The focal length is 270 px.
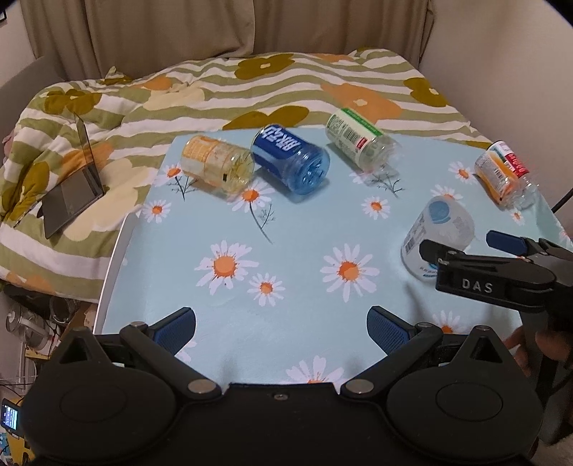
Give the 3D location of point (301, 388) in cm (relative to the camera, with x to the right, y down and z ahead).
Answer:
(0.5, 3.6, 6.2)

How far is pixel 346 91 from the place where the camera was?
826mm

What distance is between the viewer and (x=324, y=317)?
9.95 inches

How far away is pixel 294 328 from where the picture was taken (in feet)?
0.811

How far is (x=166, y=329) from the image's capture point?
10.9 centimetres

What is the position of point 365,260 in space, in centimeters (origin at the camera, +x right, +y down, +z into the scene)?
(9.3, 1.2, 28.5)

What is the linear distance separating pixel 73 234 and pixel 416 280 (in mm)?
738

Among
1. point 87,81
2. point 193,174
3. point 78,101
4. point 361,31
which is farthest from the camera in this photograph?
point 361,31

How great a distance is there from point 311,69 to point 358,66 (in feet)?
1.069

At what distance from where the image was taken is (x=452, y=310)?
250 mm

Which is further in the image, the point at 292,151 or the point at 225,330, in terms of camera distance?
the point at 292,151

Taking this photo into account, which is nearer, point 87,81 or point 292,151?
point 292,151

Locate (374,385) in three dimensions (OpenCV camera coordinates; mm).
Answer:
(24, 36, 61)

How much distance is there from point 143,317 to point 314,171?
0.252 m

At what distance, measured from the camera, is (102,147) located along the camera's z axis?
2.409 feet

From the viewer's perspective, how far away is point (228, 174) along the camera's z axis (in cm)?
30.1

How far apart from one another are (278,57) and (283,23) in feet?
1.006

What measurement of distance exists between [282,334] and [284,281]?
0.183ft

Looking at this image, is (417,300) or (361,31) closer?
(417,300)

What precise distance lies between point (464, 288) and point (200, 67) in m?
1.333

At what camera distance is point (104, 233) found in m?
0.547

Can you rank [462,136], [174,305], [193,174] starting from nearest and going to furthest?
[174,305], [193,174], [462,136]

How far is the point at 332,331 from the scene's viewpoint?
0.805ft
